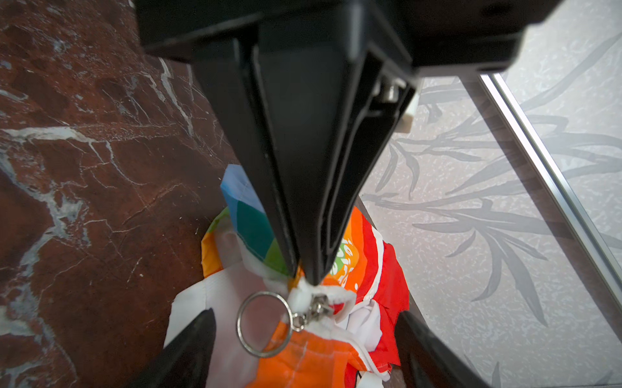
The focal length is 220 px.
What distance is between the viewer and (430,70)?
2.72 inches

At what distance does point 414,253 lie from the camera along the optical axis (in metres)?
0.64

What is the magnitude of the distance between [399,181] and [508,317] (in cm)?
41.8

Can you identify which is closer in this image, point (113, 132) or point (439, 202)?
point (113, 132)

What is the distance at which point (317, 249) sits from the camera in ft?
0.24

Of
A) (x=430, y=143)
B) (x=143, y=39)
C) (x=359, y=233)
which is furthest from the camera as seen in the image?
(x=430, y=143)

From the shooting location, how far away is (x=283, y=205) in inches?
2.67

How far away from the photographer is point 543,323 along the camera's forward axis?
20.86 inches

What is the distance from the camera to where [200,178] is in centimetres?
24.1

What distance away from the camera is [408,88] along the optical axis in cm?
7.7

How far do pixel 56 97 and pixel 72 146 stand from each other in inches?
1.67

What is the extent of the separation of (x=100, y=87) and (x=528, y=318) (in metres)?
0.90

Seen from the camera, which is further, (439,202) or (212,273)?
(439,202)

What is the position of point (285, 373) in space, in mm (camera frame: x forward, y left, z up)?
(83, 6, -64)

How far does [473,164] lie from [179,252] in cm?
65.9

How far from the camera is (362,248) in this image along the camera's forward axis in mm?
368

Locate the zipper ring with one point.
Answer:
[264,324]

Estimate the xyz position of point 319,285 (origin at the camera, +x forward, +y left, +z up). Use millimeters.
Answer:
(86, -6, -33)
